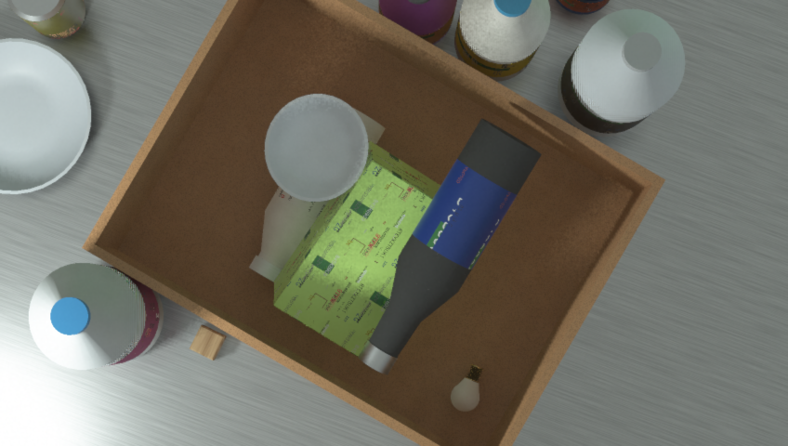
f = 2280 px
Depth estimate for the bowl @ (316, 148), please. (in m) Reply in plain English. 2.01 meters from the camera.
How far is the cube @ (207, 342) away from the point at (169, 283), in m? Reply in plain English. The distance is about 0.09 meters.
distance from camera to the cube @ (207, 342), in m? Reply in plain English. 2.08 meters or so.
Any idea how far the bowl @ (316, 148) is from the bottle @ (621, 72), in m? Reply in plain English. I'd say 0.31 meters.
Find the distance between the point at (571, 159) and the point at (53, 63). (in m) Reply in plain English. Roughly 0.48 meters in a straight line.
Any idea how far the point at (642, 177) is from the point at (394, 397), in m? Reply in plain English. About 0.33 meters, straight-line.
